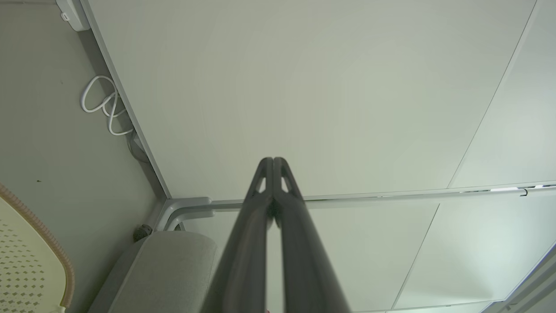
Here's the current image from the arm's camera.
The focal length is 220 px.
What is the depth value of point (472,29) (inches)? Return JSON.
Answer:
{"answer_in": 22.0}
From the camera, how far is point (88,256) (inches)? Return JSON.
Answer:
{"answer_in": 23.3}
Is point (85,228) in excess of 51 inches from the lens? Return JSON.
Answer:
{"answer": false}
quick q: point (184,86) farther from cam than point (358,28)? Return JSON.
Answer:
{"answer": true}
Find the distance between point (277,45) and the camera. Use inches. Return JSON.
Answer:
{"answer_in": 23.1}
